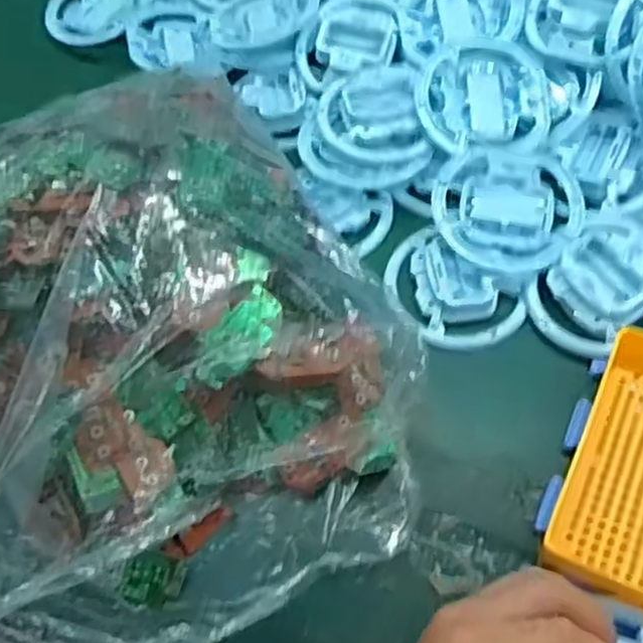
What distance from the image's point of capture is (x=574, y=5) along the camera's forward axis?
22.64 inches

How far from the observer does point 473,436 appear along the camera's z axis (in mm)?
489

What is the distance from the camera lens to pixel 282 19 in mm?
679

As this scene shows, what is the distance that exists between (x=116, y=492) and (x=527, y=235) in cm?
32.1

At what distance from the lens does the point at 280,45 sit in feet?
2.18

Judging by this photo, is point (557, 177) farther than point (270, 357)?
Yes

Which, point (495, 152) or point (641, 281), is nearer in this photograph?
point (641, 281)

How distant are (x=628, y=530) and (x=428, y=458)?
0.12 m

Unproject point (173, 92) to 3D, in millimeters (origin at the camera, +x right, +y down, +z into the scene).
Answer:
(-109, -171, 561)

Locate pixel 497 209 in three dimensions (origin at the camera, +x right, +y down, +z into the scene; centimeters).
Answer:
(12.9, -8.2, 54.9)

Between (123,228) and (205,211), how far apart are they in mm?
50

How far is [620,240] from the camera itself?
0.51 metres

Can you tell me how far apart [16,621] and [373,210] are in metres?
0.36

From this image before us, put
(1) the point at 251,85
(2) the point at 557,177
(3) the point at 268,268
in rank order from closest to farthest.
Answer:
(3) the point at 268,268 → (2) the point at 557,177 → (1) the point at 251,85

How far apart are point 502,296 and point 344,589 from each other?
0.22m

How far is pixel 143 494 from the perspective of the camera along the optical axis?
1.445 ft

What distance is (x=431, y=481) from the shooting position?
1.551ft

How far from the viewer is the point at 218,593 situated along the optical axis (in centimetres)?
45.5

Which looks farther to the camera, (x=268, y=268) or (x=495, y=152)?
(x=495, y=152)

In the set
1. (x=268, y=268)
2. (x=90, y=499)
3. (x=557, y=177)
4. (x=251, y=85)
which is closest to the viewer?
(x=90, y=499)

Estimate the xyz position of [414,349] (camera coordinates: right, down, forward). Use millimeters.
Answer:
(55, 16, 449)

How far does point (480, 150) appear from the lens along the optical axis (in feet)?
1.85

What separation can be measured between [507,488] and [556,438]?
1.86 inches
